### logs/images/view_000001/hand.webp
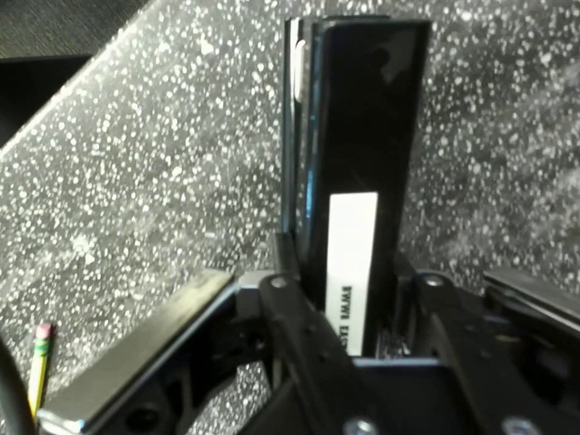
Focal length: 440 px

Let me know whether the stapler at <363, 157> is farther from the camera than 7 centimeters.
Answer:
Yep
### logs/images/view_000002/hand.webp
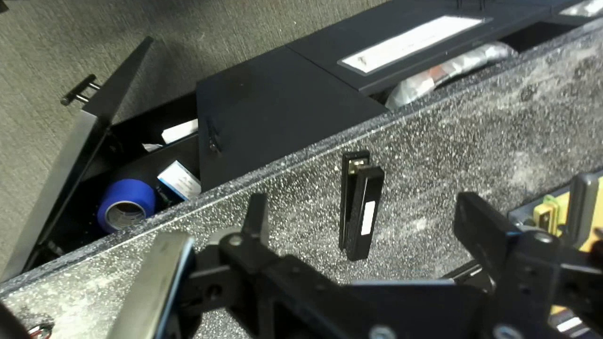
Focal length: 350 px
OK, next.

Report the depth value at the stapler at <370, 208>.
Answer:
Approximately 45.6 centimeters
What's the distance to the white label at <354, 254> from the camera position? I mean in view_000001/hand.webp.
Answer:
Approximately 13.3 centimeters
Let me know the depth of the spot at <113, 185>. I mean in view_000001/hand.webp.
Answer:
Approximately 21.5 centimeters
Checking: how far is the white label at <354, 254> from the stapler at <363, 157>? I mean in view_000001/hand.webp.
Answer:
Approximately 3.0 centimeters
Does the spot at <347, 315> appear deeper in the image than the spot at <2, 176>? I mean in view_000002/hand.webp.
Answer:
Nope
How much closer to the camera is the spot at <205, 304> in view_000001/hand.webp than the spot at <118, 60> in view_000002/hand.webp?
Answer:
96.9 centimeters
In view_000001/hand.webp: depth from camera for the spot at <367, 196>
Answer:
Approximately 12.5 centimeters
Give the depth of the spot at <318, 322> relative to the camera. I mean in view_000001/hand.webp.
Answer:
Approximately 9.9 centimeters
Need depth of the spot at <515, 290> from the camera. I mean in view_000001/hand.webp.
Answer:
Approximately 12.5 centimeters
